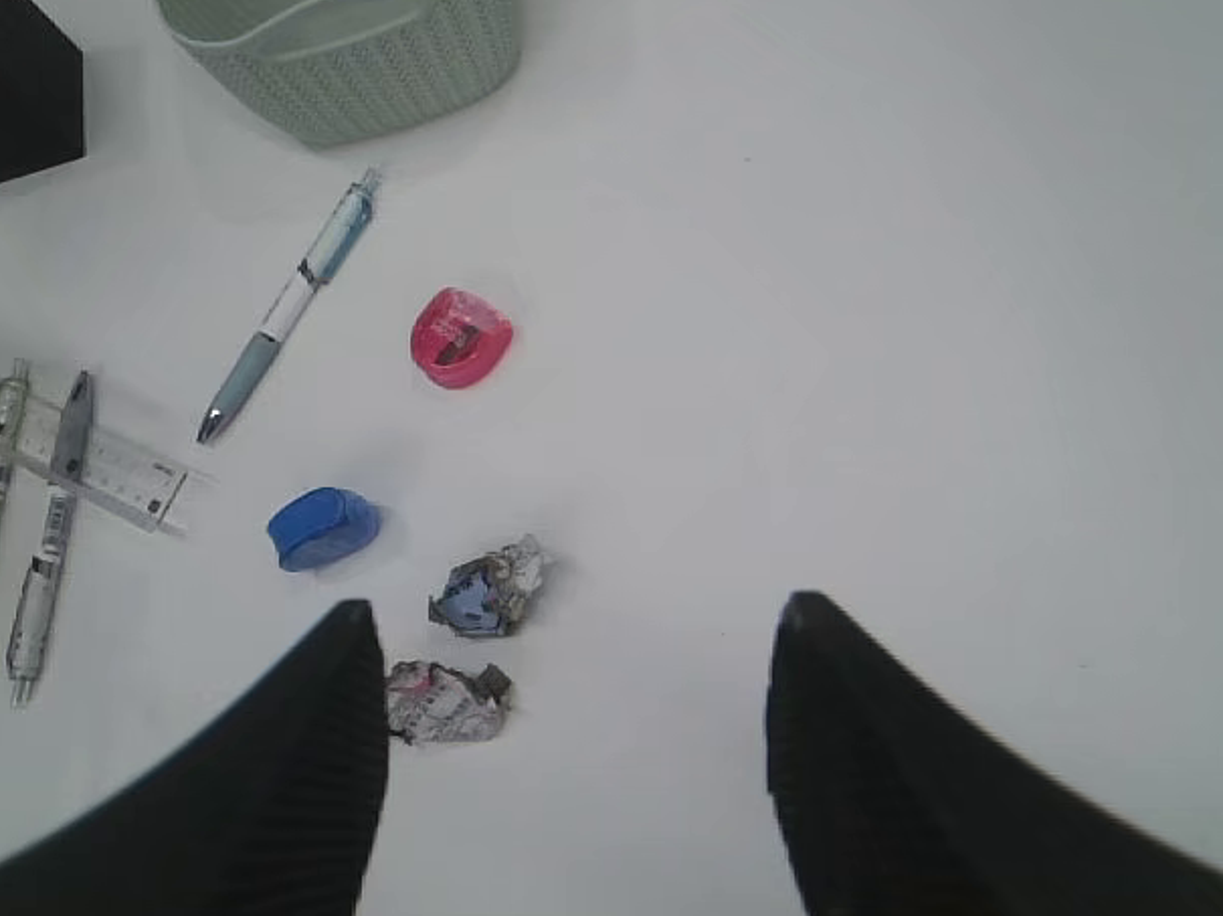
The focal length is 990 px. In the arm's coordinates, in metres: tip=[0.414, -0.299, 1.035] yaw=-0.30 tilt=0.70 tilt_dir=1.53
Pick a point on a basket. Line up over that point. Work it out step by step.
Basket: pixel (344, 55)
Going straight down, the gripper lands at: (707, 653)
Error right in the picture ≈ -0.137 m
Error up in the picture ≈ 0.243 m
Picture right, in the arm's axes = (cos(yaw), sin(yaw)) = (cos(-0.30), sin(-0.30)) = (0.955, -0.296)
Picture up, in the arm's axes = (-sin(yaw), cos(yaw)) = (0.296, 0.955)
Move = error right · picture right + error up · picture up = -0.137 · (0.955, -0.296) + 0.243 · (0.296, 0.955) = (-0.059, 0.273) m
Goal = tip + move = (0.414, -0.299) + (-0.059, 0.273) = (0.355, -0.026) m
Length of the move = √((-0.059)² + 0.273²) = 0.279 m
Already lined up (within 0.02 m)? 0.279 ≥ 0.02, so no
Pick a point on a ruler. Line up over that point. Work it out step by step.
Ruler: pixel (128, 480)
Going straight down, the gripper lands at: (707, 653)
Error right in the picture ≈ -0.257 m
Error up in the picture ≈ 0.080 m
Picture right, in the arm's axes = (cos(yaw), sin(yaw)) = (cos(-0.30), sin(-0.30)) = (0.955, -0.296)
Picture up, in the arm's axes = (-sin(yaw), cos(yaw)) = (0.296, 0.955)
Move = error right · picture right + error up · picture up = -0.257 · (0.955, -0.296) + 0.080 · (0.296, 0.955) = (-0.222, 0.152) m
Goal = tip + move = (0.414, -0.299) + (-0.222, 0.152) = (0.192, -0.147) m
Length of the move = √((-0.222)² + 0.152²) = 0.269 m
Already lined up (within 0.02 m)? 0.269 ≥ 0.02, so no
